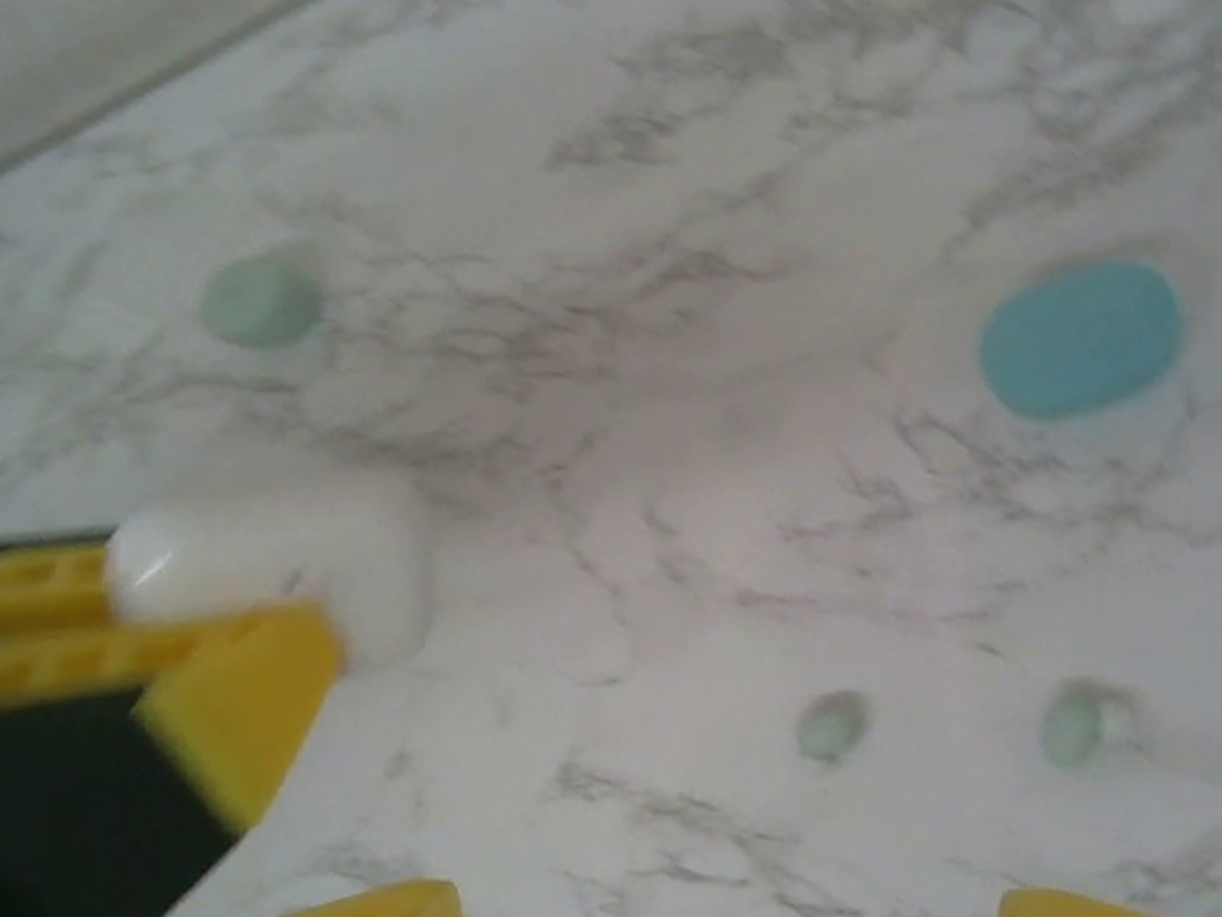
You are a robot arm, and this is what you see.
- To pick up the mint case, how wide is it across (mm)?
- 45 millimetres
